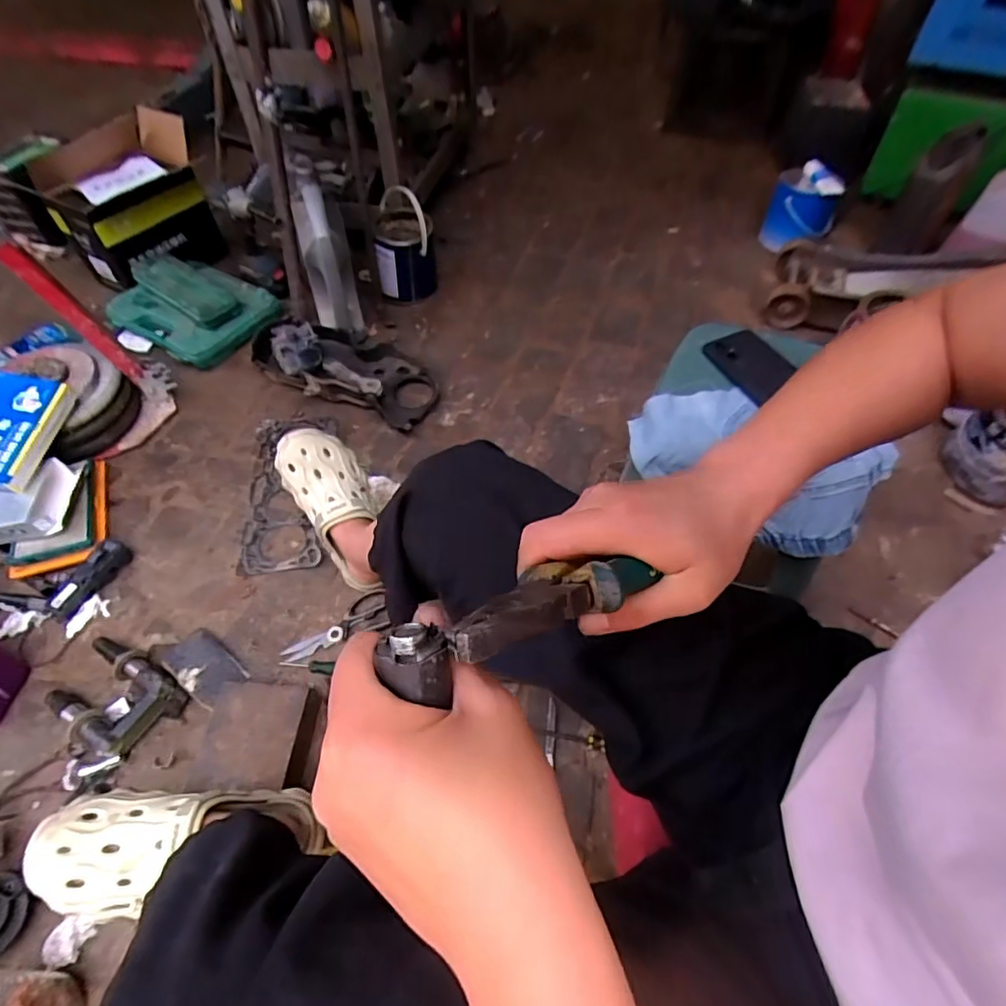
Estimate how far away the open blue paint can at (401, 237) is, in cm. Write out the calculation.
Endpoints: (398, 185), (409, 303)
True span ≈ 26.1 cm
Span in the image = √((409 - 398)² + (303 - 185)²) = 119 px
Focal length ≈ 560 px
Depth = focal length · true span / span in the image = 560 · 26.1 / 119 = 122.8 cm
